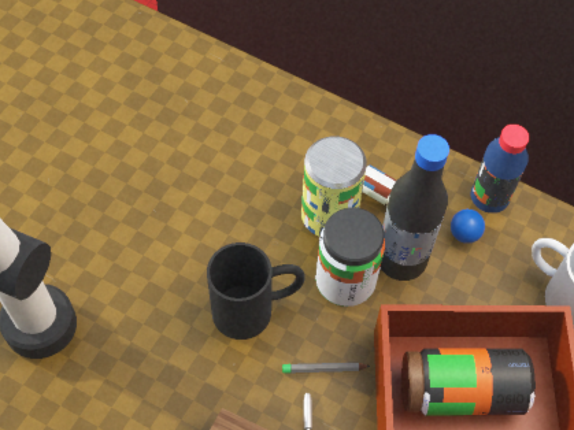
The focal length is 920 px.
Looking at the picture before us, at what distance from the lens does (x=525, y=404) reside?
92.1 cm

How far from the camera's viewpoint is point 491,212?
1.088m

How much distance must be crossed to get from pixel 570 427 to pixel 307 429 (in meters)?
0.268

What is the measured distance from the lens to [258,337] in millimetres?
1009

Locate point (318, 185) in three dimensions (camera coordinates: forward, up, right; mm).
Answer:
(970, 31, 33)

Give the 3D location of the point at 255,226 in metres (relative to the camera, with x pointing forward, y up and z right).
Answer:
(1.075, -0.013, -0.036)

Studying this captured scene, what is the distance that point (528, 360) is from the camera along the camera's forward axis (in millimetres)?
927

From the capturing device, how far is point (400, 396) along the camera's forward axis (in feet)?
3.201

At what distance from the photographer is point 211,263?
3.077ft

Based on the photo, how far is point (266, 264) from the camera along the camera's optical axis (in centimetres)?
94.8

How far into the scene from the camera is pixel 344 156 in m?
0.979

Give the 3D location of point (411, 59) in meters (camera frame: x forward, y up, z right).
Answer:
(1.443, 0.246, 0.197)

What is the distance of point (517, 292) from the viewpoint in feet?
3.409
